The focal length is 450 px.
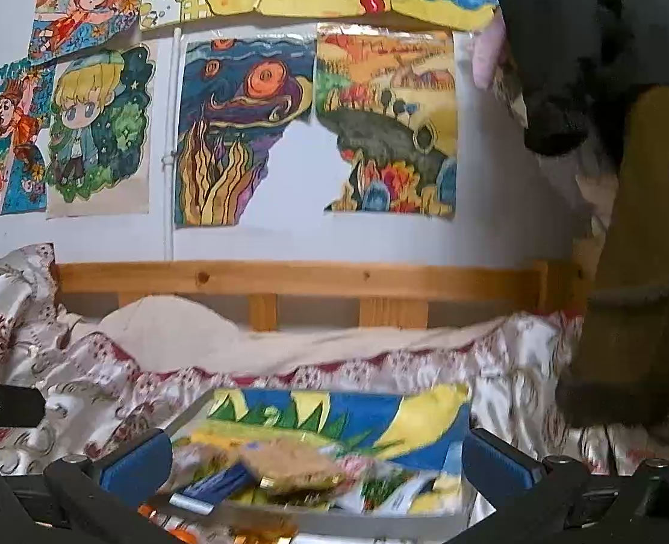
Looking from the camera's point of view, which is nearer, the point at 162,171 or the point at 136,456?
the point at 136,456

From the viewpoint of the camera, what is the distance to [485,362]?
614 millimetres

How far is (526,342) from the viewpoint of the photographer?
56.9cm

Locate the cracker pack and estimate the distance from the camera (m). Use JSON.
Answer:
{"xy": [297, 465], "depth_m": 0.408}

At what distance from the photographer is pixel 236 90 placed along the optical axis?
795 millimetres

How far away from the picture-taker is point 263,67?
789 millimetres

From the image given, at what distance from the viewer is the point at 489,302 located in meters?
0.761

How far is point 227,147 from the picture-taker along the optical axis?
2.654 ft

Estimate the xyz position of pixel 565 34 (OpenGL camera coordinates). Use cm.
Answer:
(24.9, 26.5, -39.2)

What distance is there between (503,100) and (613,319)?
46.0 cm

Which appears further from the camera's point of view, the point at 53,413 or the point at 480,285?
the point at 480,285

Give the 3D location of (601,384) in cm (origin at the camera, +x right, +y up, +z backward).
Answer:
(25.9, -10.1, -36.9)

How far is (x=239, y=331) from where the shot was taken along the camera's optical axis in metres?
0.744

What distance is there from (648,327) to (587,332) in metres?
0.065

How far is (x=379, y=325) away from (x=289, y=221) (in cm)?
25.0

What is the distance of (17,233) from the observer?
83.6 cm

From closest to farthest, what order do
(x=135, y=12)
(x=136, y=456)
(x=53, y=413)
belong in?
(x=136, y=456)
(x=53, y=413)
(x=135, y=12)

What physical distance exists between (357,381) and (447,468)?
0.222 m

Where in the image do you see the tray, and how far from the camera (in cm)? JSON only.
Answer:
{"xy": [360, 408], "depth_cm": 57.3}
